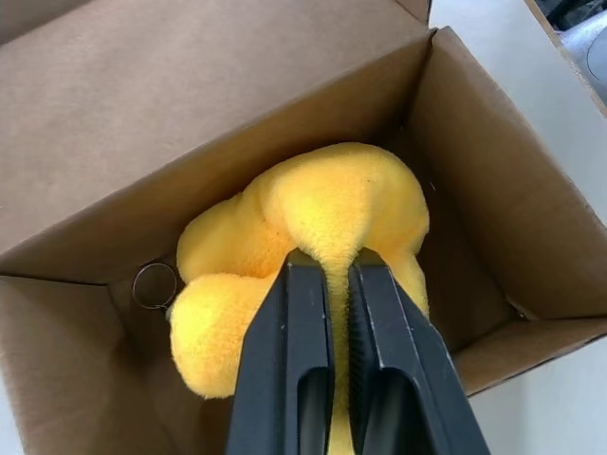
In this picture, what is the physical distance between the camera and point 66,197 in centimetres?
10.2

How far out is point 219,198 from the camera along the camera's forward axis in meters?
0.13

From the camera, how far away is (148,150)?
10.3 cm

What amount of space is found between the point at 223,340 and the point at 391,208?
55 millimetres

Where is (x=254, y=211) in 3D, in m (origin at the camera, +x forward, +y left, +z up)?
(0.108, 0.014, 0.005)

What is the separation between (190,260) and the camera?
0.380ft

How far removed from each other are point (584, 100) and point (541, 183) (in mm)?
99

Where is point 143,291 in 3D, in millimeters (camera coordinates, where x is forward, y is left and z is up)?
(153, 66, -26)

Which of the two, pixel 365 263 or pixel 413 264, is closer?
pixel 365 263

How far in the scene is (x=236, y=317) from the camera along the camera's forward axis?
91 millimetres

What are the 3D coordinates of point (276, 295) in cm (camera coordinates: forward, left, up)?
(7.2, 0.5, -1.3)

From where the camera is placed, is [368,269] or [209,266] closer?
[368,269]

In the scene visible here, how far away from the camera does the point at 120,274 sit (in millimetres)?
152

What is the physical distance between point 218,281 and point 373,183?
48 mm

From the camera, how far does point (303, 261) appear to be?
0.08 m

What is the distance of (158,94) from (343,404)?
9.6 cm

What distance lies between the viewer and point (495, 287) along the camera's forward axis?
0.459 ft

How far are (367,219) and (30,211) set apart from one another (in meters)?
0.09

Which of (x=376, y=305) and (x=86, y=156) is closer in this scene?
(x=376, y=305)

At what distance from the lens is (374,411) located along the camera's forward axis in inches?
2.48

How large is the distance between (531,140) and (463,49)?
2.9 cm
